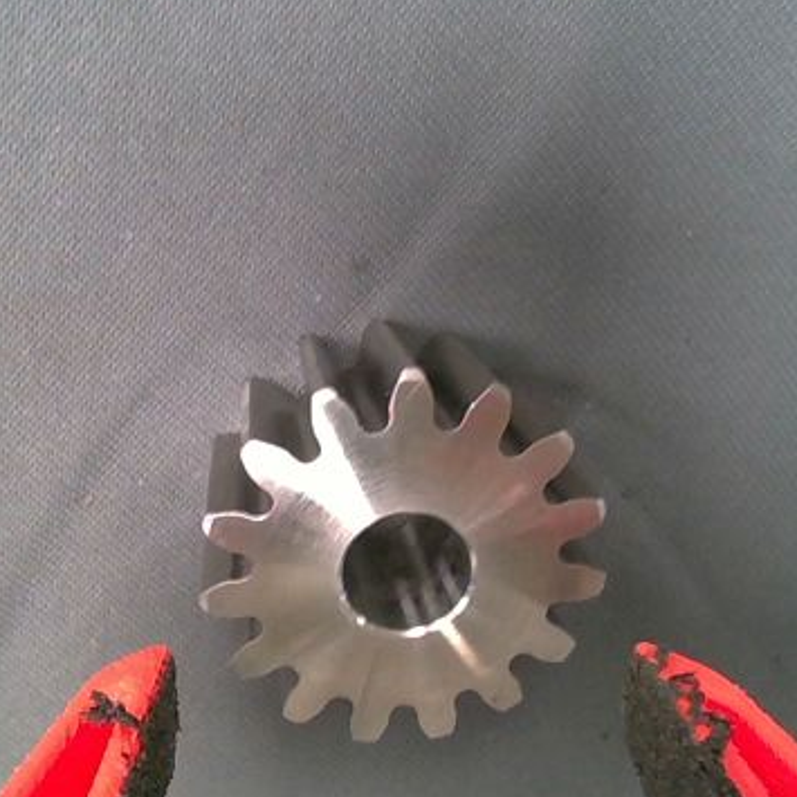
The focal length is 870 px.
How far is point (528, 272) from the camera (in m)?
0.119
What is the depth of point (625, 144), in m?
0.114
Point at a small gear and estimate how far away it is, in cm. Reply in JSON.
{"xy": [369, 623], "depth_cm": 10.0}
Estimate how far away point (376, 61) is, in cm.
10.9
